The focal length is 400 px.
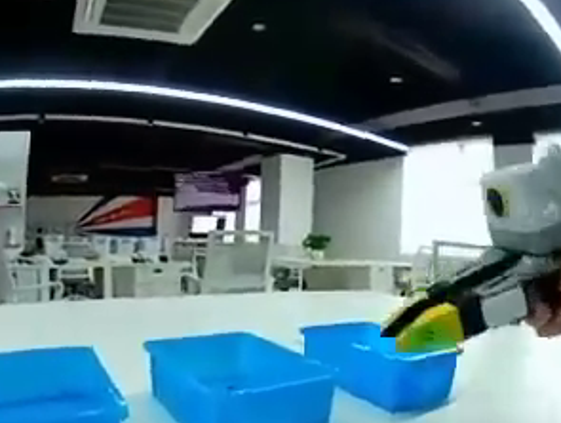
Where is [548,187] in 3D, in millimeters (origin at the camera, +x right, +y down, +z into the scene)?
(200, -31, 254)

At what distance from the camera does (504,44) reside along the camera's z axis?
274.5 centimetres

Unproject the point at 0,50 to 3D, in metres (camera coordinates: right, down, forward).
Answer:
(-2.184, -1.511, 2.542)

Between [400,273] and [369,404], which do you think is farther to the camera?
[400,273]

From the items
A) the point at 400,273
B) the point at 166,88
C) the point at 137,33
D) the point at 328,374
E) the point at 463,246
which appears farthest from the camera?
the point at 400,273

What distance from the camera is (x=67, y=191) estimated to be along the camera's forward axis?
478.6cm

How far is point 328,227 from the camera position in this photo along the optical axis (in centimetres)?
590.8

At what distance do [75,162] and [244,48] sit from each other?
297.2 centimetres

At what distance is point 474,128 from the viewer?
459.6 cm

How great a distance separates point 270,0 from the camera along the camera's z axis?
8.374ft

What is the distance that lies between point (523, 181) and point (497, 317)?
0.340 ft

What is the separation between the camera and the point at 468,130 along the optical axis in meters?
4.678

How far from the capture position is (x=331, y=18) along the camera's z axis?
2758mm

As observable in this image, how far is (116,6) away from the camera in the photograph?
2249mm

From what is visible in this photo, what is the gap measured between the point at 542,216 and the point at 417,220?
5.138 m

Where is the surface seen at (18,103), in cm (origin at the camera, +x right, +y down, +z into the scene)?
(-290.0, -143.7, 379.8)

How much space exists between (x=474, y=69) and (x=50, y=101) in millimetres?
4387

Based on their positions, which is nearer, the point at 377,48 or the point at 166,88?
the point at 377,48

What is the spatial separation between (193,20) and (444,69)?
88.79 inches

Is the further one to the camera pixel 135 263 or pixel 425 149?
pixel 425 149

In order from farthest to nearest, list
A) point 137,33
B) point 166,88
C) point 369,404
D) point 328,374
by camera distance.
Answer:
1. point 166,88
2. point 137,33
3. point 369,404
4. point 328,374

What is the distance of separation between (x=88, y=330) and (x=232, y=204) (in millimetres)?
2852

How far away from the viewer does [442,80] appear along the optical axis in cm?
365.5
